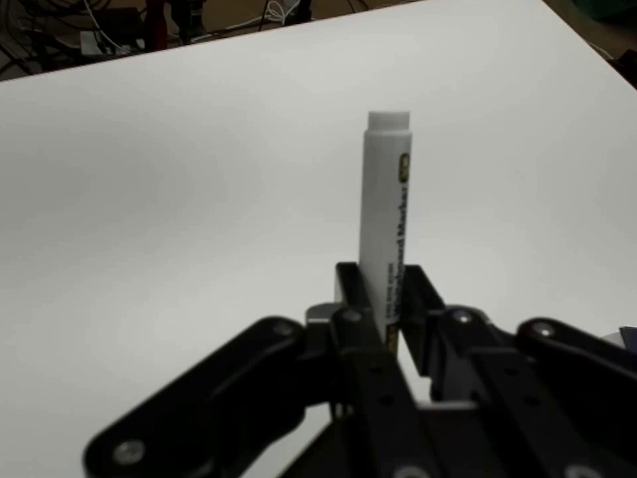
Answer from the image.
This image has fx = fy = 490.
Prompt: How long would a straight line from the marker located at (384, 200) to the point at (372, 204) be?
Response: 0.4 cm

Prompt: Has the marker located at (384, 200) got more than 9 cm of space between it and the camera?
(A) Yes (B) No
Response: A

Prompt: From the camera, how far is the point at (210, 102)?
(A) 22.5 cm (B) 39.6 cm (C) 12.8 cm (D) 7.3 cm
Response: B

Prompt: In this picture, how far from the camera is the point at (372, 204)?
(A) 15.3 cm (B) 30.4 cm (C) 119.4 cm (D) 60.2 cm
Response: A

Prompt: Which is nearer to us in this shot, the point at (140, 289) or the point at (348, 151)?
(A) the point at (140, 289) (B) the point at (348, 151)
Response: A

